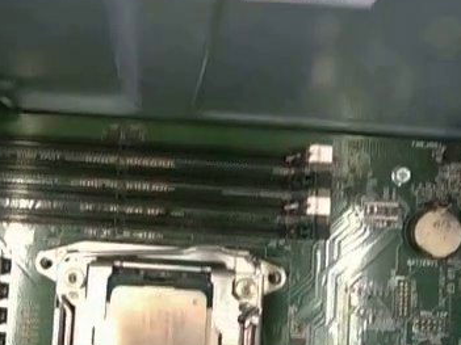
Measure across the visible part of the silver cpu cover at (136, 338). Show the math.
Real size ≈ 8.2 cm
Opposite edges: (53, 335), (259, 344)
Size in pixels = √((259 - 53)² + (344 - 335)²) = 206 px
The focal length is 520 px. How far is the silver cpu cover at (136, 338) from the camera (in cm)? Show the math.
Depth = focal length × real size / size in pixels = 520 × 8.2 / 206 = 20.7 cm
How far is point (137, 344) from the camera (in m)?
0.205
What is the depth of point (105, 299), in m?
0.206
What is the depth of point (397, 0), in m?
0.115
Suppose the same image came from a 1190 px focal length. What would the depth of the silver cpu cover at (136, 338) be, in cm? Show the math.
Depth = focal length × real size / size in pixels = 1190 × 8.2 / 206 = 47.4 cm
